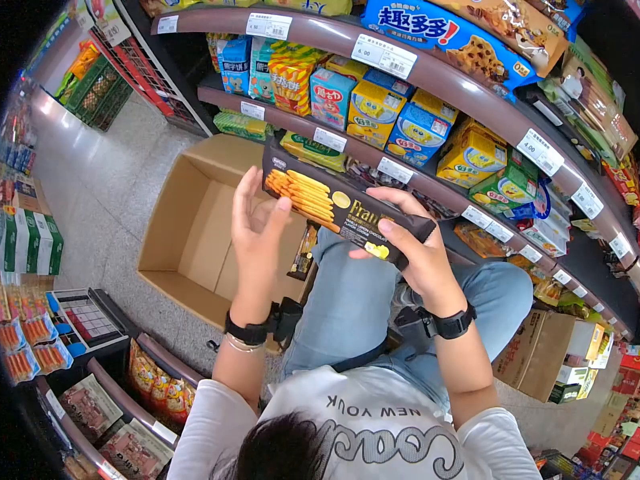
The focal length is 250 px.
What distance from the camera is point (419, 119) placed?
1.179ft

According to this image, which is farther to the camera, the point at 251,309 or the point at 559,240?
the point at 559,240

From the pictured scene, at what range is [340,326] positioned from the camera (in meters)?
0.417

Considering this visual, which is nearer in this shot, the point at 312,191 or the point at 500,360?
the point at 312,191

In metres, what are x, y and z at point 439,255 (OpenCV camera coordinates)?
(0.122, 0.016, 0.232)

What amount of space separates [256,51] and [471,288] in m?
0.726

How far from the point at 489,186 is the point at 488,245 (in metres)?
0.300

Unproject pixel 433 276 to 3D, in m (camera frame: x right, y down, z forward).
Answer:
(0.113, 0.037, 0.228)

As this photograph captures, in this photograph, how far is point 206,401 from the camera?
25.4cm

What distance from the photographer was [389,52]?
0.751ft

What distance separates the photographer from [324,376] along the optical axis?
325 millimetres

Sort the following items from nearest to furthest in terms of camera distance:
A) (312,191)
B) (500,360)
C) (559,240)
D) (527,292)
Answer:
(312,191)
(527,292)
(559,240)
(500,360)

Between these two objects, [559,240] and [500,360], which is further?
[500,360]

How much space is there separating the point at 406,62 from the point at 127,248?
4.137 ft

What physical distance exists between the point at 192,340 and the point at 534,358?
52.52 inches

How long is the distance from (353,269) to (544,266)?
59.5cm

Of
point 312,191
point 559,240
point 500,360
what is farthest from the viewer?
point 500,360

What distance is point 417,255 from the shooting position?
223mm

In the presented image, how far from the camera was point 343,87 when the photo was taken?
391 mm

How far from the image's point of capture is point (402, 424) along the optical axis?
0.737 ft

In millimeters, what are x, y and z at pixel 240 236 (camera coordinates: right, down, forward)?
(-90, -4, 269)

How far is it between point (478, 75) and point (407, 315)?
1.032ft

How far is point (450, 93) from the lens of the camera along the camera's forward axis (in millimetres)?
233
